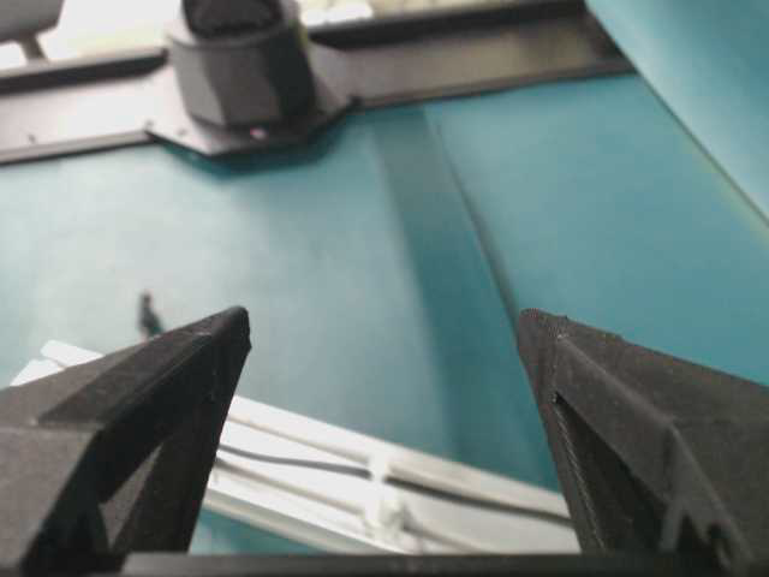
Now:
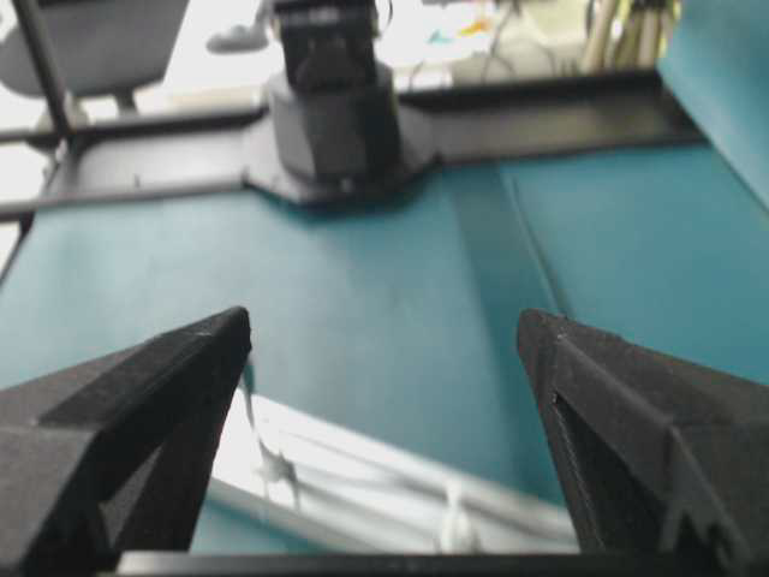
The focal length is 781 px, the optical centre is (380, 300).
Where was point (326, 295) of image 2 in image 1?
[242, 255]
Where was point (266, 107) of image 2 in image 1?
[167, 53]
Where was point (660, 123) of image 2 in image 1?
[586, 53]
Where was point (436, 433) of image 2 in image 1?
[363, 398]
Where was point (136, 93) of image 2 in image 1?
[39, 36]
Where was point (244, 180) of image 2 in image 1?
[148, 134]
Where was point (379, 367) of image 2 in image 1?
[300, 330]
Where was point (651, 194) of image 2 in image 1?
[579, 128]
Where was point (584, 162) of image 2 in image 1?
[509, 97]
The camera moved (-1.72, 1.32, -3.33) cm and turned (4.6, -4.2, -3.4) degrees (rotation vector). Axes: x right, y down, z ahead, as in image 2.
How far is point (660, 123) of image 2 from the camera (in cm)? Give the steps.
In image 1: (586, 53)
Lens distortion: small
Without the rotation = (586, 53) rotated by (-4.6, 4.2, 3.4) degrees = (656, 130)
Disparity in y = 130 − 123 = 7 px, too small to triangulate
Depth ≈ 82.4 cm
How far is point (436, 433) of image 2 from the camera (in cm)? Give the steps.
In image 1: (363, 398)
Lens distortion: small
Without the rotation = (363, 398) rotated by (-4.6, 4.2, 3.4) degrees = (413, 463)
Disparity in y = 463 − 433 = 30 px
Pixels from centre = 463 − 300 = 163 px
Depth = (focal length × move down − pixels from centre × move ahead) ÷ disparity = (781 × 1.32 − 163 × (-3.33)) ÷ 30 = (1030.92 − (-542.79)) ÷ 30 = 1573.71 ÷ 30 = 52.5 cm
